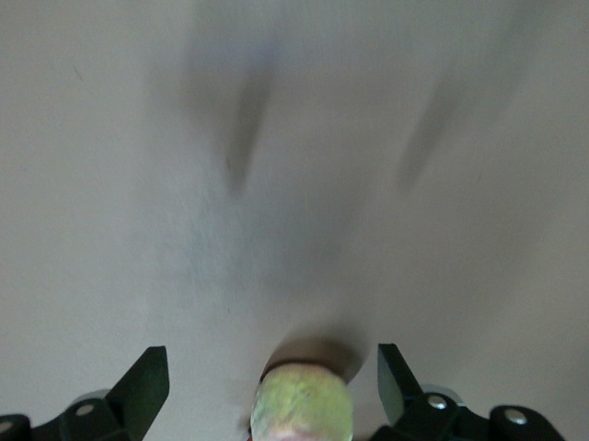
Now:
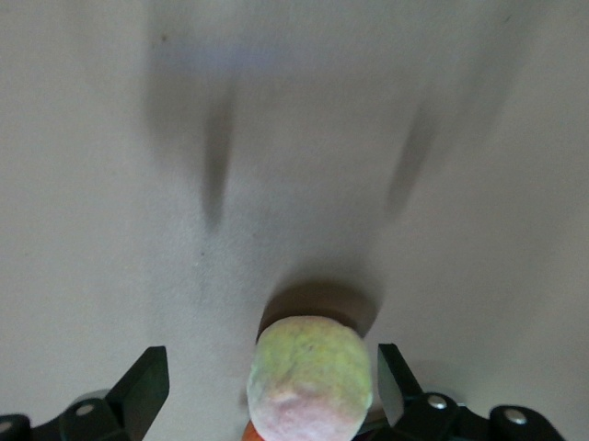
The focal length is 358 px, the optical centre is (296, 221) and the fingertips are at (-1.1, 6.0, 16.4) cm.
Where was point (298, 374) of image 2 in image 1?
[297, 416]
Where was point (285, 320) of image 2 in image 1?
[289, 366]
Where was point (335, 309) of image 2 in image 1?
[329, 359]
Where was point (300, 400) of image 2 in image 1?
[297, 437]
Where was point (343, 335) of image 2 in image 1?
[334, 385]
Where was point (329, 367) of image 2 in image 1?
[322, 411]
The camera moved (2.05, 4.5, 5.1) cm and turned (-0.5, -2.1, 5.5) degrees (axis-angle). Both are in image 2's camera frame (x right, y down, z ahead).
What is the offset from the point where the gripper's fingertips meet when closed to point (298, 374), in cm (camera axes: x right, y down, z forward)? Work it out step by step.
Match in image 1: (297, 416)
Lens distortion: small
With the camera's turn undone = (297, 416) rotated by (0.5, 2.1, -5.5) degrees = (329, 411)
Shift in y = 411 - 374 = 37 px
Pixels from centre = 411 - 221 = 190 px
Depth = (focal length * move down - pixels from centre * move ahead) / shift = (358 * 4.5 - 190 * 5.1) / 37 = (1611 - 969) / 37 = 642 / 37 = 17.4 cm
Right of the camera = (x - centre x) * depth / focal length = (298 - 296) * 17.4 / 358 = 0.1 cm
Down from the camera = (y - centre y) * depth / focal length = (374 - 221) * 17.4 / 358 = 7.4 cm
Offset = (right, down, depth) - fingertips = (0.1, 7.4, 17.4) - (-1.1, 6.0, 16.4) = (1.2, 1.4, 1.0) cm
Is that point where the fingertips would close? maybe
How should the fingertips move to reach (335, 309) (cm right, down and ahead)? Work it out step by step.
Match in image 1: (329, 359)
Lens distortion: small
With the camera's turn undone = (329, 359) rotated by (0.5, 2.1, -5.5) degrees = (355, 352)
Shift in y = 352 - 309 = 43 px
Pixels from centre = 352 - 221 = 131 px
Depth = (focal length * move down - pixels from centre * move ahead) / shift = (358 * 4.5 - 131 * 5.1) / 43 = (1611 - 668.1) / 43 = 942.9 / 43 = 21.9 cm
Right of the camera = (x - centre x) * depth / focal length = (335 - 296) * 21.9 / 358 = 2.4 cm
Down from the camera = (y - centre y) * depth / focal length = (309 - 221) * 21.9 / 358 = 5.4 cm
Offset = (right, down, depth) - fingertips = (2.4, 5.4, 21.9) - (-1.1, 6.0, 16.4) = (3.5, -0.6, 5.5) cm
Is that point where the fingertips would close? no
